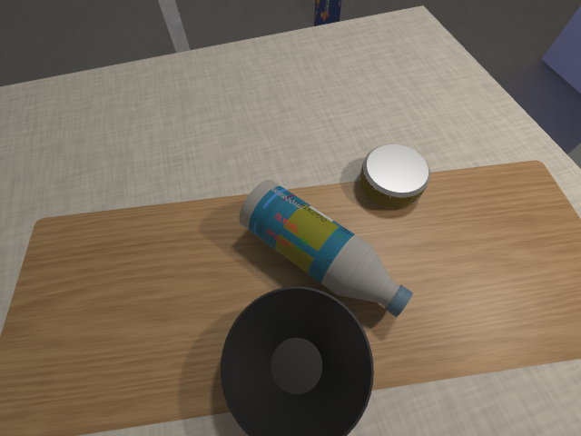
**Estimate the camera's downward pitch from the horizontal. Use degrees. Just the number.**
60

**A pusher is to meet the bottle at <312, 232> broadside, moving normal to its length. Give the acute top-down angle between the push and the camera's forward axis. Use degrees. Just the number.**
38

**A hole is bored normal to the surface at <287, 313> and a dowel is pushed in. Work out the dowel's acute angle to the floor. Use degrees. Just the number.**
44

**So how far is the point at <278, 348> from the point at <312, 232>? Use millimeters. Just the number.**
126

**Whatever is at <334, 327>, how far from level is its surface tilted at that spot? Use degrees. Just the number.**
46

